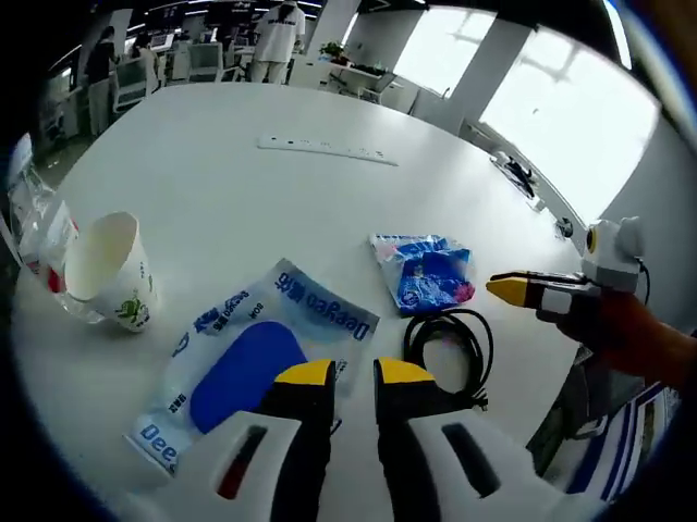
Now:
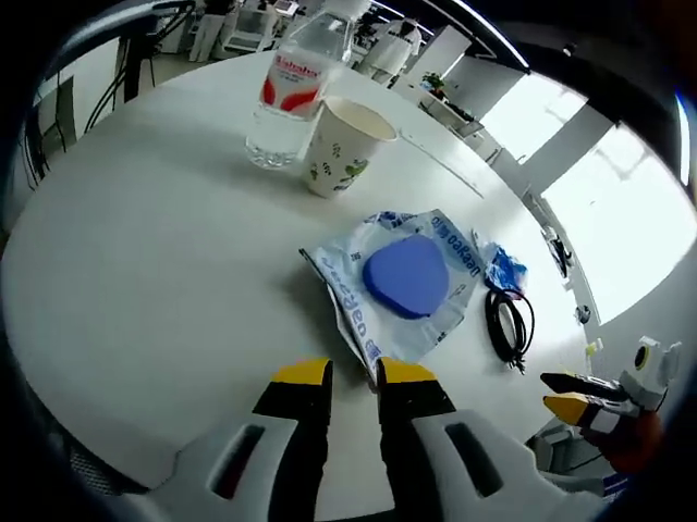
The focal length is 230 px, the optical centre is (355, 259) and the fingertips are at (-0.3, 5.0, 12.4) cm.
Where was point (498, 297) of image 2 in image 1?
[427, 323]
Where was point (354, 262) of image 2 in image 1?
[178, 411]
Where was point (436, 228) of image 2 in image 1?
[286, 292]
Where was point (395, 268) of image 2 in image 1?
[224, 395]
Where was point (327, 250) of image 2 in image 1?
[149, 413]
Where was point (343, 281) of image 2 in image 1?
[169, 442]
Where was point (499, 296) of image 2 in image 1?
[429, 320]
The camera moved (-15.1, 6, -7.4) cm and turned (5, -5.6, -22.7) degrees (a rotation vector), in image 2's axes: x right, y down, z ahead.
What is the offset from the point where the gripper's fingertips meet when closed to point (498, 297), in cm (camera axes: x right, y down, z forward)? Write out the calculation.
In image 1: (427, 323)
Lens distortion: too large to triangulate
Depth by eye: about 27.6 cm
Right of the camera: about 20.2 cm
Down from the camera: about 5.4 cm
From the fingertips = (right, down, depth) - fingertips = (20.2, 5.4, 27.6) - (-0.3, 5.0, 12.4) = (20.5, 0.4, 15.2) cm
If I closed now, would that point be between the fingertips? no
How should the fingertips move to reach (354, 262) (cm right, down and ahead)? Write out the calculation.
In image 1: (178, 411)
Lens distortion: too large to triangulate
Depth by eye: about 18.2 cm
Right of the camera = (x - centre x) * depth / focal length = (354 - 355) * 18.2 / 230 = -0.1 cm
Down from the camera = (y - centre y) * depth / focal length = (262 - 259) * 18.2 / 230 = 0.2 cm
From the fingertips = (right, down, depth) - fingertips = (-0.1, 0.2, 18.2) - (-0.3, 5.0, 12.4) = (0.2, -4.8, 5.8) cm
If I closed now, would that point be between the fingertips? no
